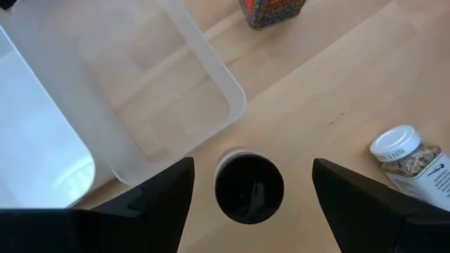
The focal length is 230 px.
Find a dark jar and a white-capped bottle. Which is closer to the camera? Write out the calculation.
Dark jar: at (249, 189), depth ~ 14.5 cm
White-capped bottle: at (415, 163), depth ~ 22.1 cm
Compare the depths: 14.5 < 22.1
Closer to the camera: dark jar
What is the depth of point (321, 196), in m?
0.097
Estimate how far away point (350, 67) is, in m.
0.267
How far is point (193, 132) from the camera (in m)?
0.260
